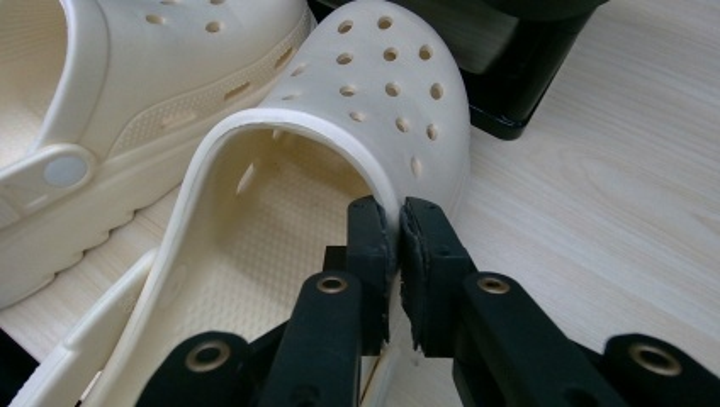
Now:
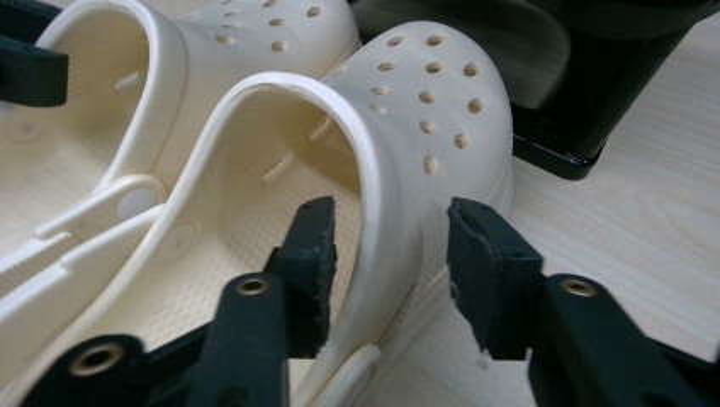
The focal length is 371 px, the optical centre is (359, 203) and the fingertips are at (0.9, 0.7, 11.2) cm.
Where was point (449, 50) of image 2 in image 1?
[400, 32]
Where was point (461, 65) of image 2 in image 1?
[415, 48]
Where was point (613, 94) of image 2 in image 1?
[537, 64]
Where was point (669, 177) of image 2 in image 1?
[589, 136]
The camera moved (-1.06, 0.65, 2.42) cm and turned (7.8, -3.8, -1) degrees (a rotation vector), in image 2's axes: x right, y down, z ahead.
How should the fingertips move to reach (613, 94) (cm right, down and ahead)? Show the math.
Same point in image 1: (537, 64)
Lens distortion: small
Corrected for the turn = (537, 64) rotated by (-7.8, 3.8, 1) degrees = (562, 119)
Parallax in x = 562 − 613 = -51 px
Pixels from centre = 562 − 359 = 203 px
Depth = (focal length × move right − pixels from centre × move ahead) / parallax = (371 × (-1.06) − 203 × 2.42) / (-51) = (-393.26 − 491.26) / (-51) = -884.52 / (-51) = 17.3 cm
Right of the camera ≈ 12.0 cm
Down from the camera ≈ -5.2 cm
From the fingertips = (right, down, depth) − fingertips = (12.0, -5.2, 17.3) − (0.9, 0.7, 11.2) = (11.1, -5.9, 6.1) cm
Between the fingers? no
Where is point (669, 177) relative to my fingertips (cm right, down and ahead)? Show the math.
Same point in image 1: (589, 136)
Lens distortion: small
Corrected for the turn = (589, 136) rotated by (-7.8, 3.8, 1) degrees = (622, 190)
Parallax in x = 622 − 669 = -47 px
Pixels from centre = 622 − 359 = 263 px
Depth = (focal length × move right − pixels from centre × move ahead) / parallax = (371 × (-1.06) − 263 × 2.42) / (-47) = (-393.26 − 636.46) / (-47) = -1029.72 / (-47) = 21.9 cm
Right of the camera ≈ 18.6 cm
Down from the camera ≈ -1.5 cm
From the fingertips = (right, down, depth) − fingertips = (18.6, -1.5, 21.9) − (0.9, 0.7, 11.2) = (17.7, -2.2, 10.7) cm
Between the fingers? no
